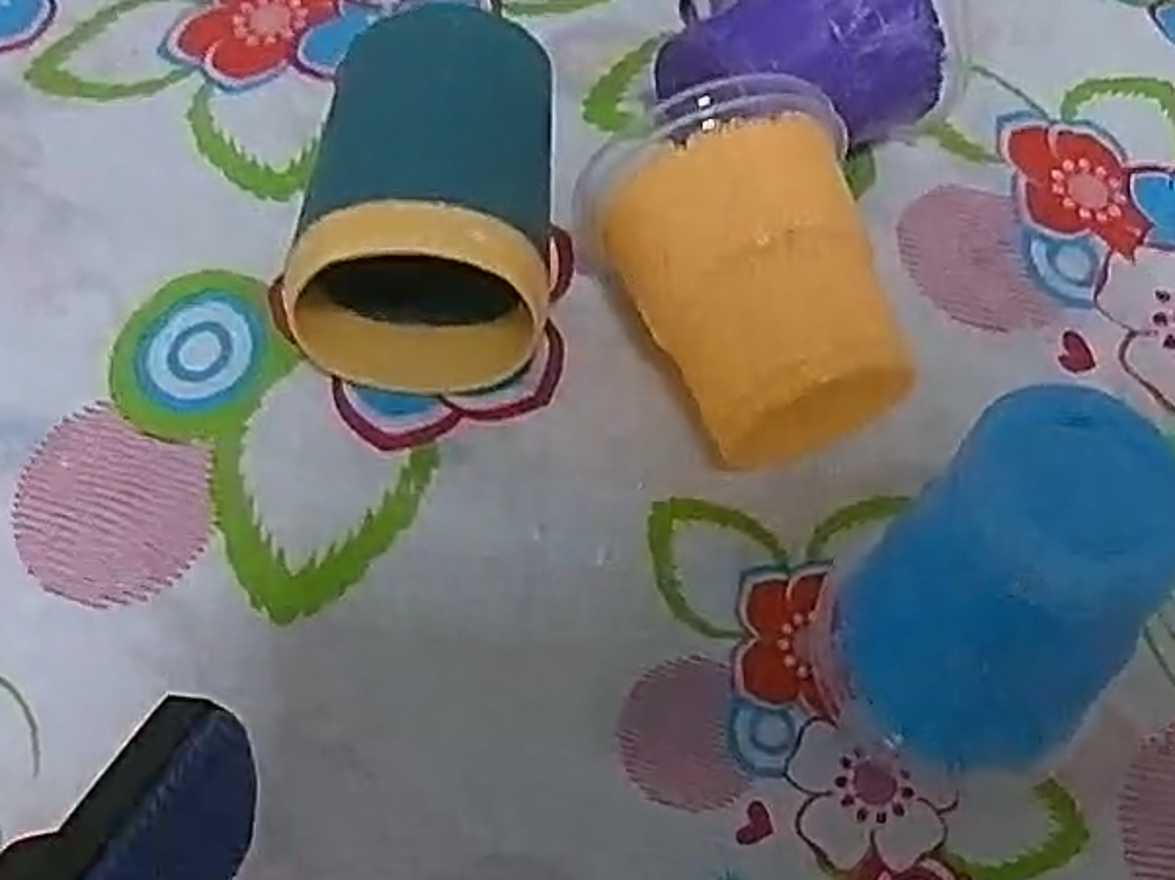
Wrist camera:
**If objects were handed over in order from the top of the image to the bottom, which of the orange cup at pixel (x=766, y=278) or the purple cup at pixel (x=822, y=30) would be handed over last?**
The orange cup.

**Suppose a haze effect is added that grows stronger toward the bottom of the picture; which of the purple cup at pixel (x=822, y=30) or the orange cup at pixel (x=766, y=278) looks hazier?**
The orange cup.

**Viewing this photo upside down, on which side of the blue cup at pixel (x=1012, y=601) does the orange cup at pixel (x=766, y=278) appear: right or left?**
Right.

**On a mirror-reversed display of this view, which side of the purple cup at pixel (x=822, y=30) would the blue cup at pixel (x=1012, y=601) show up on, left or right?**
Left.

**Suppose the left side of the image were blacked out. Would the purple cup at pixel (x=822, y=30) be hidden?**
No.

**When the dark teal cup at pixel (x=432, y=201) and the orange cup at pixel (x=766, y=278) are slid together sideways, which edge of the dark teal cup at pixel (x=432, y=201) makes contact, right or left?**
Right.

